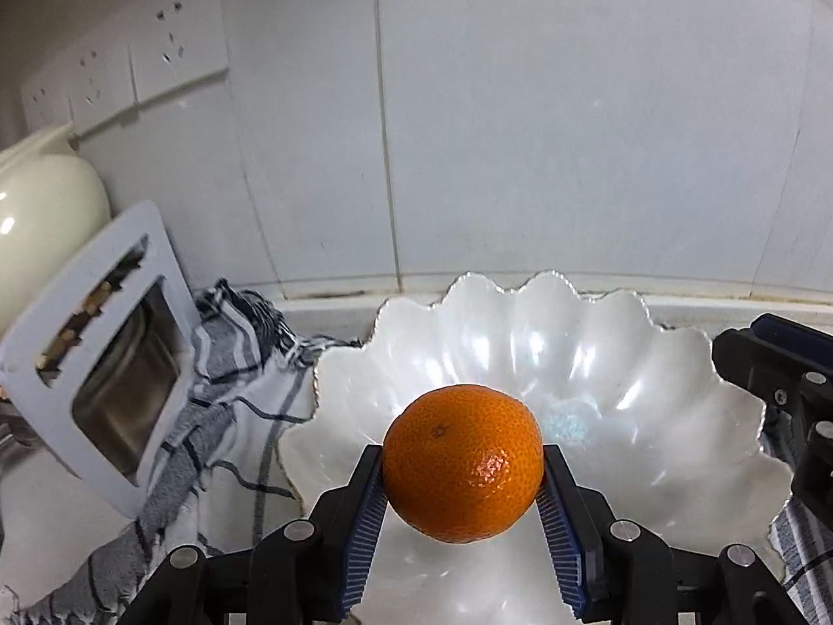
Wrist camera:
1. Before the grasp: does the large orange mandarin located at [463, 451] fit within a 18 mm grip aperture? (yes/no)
no
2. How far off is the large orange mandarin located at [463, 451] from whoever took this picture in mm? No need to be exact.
about 97 mm
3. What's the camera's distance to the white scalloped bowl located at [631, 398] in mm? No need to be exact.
about 281 mm
